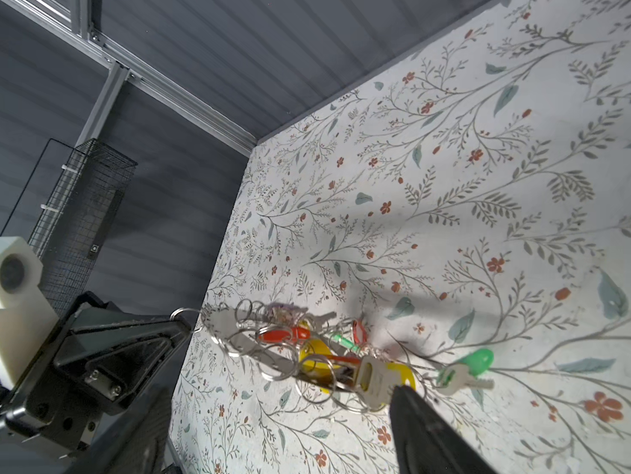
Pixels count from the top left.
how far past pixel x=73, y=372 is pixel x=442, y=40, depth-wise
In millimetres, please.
Approx. 246 mm.

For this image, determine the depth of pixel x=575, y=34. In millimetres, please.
Approx. 295 mm.

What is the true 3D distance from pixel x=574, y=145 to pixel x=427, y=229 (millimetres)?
Approx. 129 mm.

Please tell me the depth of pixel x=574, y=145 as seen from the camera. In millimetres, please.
Approx. 264 mm.

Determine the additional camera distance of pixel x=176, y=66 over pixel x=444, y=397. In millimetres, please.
Approx. 388 mm.

